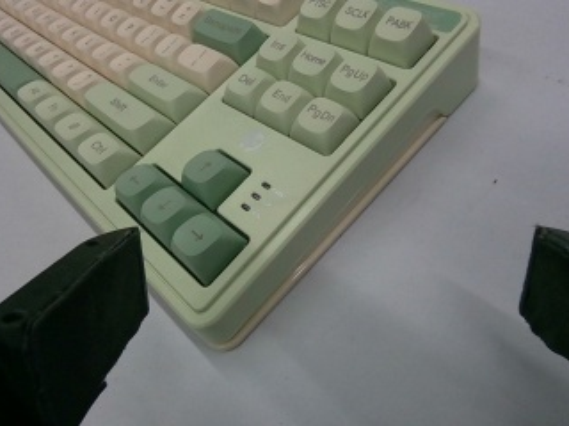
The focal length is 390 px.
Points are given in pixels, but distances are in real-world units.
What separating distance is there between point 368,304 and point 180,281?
0.195ft

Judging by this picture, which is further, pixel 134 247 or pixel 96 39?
pixel 96 39

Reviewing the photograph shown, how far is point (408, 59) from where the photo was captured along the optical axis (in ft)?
0.452

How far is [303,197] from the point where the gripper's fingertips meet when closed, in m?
0.016

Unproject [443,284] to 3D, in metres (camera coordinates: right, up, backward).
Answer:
(0.051, -0.023, -0.121)

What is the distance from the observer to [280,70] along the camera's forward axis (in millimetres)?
149

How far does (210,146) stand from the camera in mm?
143

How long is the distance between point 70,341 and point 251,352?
0.225 ft

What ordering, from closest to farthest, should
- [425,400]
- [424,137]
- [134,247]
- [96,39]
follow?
[134,247] < [425,400] < [424,137] < [96,39]

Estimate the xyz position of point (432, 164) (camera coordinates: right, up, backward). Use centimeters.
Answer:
(5.7, 1.9, -14.8)

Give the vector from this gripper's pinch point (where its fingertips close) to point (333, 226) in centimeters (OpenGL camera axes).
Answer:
(0.5, 0.2, -2.2)

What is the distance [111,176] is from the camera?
150 mm

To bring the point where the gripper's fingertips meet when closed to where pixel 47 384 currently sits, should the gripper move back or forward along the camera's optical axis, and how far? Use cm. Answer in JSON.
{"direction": "back", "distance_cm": 5.3}

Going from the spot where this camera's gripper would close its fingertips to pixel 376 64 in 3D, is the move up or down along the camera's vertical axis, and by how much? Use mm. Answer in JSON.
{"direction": "up", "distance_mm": 58}

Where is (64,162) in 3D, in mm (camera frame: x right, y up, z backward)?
(-87, 20, -155)

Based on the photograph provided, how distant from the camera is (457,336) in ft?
0.366

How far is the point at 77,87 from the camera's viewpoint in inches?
6.99

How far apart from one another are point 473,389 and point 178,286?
0.290ft

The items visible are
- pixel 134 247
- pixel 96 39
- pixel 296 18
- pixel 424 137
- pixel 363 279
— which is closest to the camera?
pixel 134 247

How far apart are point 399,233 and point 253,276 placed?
54 millimetres

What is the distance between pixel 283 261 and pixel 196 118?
0.230 ft

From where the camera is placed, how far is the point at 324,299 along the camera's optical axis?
12.8 cm

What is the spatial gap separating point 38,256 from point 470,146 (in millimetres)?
183

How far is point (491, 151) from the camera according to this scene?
145 millimetres

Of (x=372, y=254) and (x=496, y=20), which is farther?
(x=496, y=20)

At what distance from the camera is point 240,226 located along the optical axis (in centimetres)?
12.2

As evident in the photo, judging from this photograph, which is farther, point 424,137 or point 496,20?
point 496,20
